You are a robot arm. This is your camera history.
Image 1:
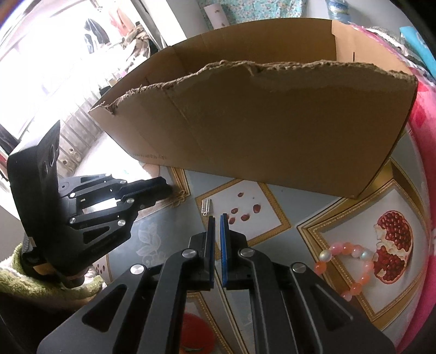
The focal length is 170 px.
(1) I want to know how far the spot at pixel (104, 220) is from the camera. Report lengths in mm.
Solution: ~122 millimetres
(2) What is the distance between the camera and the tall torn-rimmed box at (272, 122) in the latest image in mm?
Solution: ~85 millimetres
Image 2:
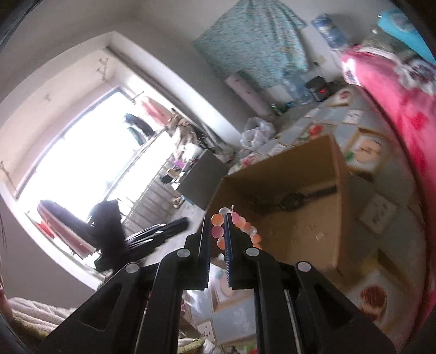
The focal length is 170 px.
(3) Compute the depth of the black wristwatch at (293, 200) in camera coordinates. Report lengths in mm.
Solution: ~344 millimetres
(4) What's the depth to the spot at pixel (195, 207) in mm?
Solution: ~2072 millimetres
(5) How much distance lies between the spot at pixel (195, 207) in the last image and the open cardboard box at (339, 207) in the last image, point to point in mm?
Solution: ~1978 millimetres
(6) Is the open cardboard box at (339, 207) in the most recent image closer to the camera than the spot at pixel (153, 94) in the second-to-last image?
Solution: no
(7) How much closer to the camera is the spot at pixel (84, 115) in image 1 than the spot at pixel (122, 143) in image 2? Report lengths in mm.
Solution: 846 millimetres
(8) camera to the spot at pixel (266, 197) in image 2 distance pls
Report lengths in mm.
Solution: ~440 millimetres
